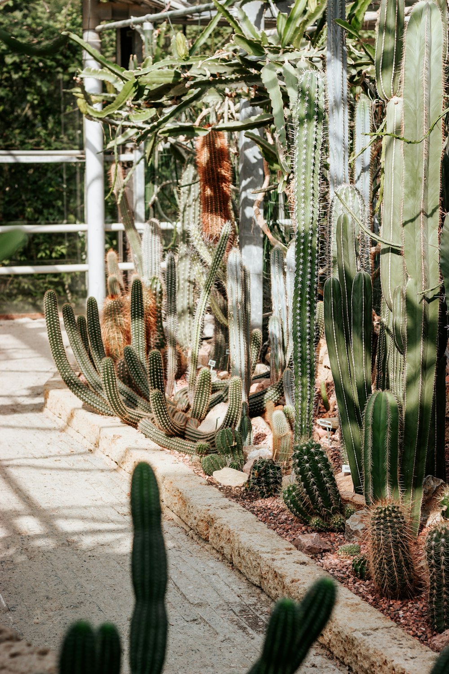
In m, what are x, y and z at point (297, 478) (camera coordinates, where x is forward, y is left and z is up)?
(3.00, -0.30, -0.58)

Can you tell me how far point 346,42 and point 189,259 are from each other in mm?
1888

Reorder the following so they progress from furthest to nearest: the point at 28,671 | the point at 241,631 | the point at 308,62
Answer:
1. the point at 308,62
2. the point at 241,631
3. the point at 28,671

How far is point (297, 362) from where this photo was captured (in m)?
3.38

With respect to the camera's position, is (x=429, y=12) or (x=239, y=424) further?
(x=239, y=424)

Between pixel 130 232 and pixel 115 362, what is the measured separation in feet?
4.16

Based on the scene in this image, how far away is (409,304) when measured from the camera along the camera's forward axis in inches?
106

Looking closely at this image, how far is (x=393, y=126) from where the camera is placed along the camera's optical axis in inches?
108

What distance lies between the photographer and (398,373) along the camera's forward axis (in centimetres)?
286

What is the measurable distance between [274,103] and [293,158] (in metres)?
0.30

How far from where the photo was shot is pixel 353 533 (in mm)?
2910

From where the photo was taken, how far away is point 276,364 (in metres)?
4.63

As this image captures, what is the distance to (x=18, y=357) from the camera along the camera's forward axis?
272 inches

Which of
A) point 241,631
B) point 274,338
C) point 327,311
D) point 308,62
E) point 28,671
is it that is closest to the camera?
point 28,671

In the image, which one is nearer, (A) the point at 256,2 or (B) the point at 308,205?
(B) the point at 308,205

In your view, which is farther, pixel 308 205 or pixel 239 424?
pixel 239 424

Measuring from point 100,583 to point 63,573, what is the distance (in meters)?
0.19

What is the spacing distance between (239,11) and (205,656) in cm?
312

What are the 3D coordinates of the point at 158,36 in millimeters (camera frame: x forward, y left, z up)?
(6395, 572, 2614)

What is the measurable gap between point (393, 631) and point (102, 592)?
111 centimetres

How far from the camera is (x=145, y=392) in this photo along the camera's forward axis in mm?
4672

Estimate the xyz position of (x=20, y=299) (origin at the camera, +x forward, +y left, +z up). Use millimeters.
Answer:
(9172, 2545, 462)

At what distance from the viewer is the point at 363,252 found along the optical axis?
3104 millimetres
